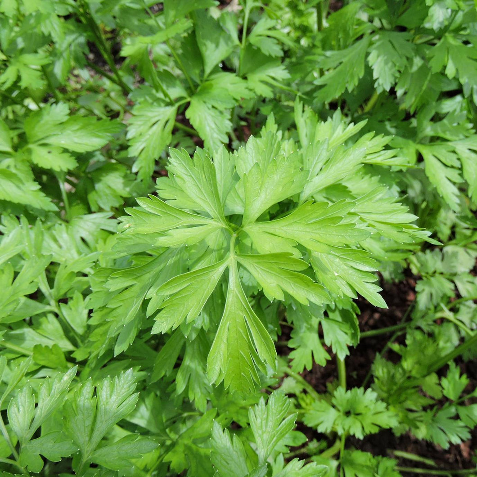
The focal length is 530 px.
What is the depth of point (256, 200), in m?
0.201
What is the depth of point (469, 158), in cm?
28.3
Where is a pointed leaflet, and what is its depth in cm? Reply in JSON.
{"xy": [239, 342], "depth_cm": 19.7}
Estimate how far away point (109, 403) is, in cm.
20.8
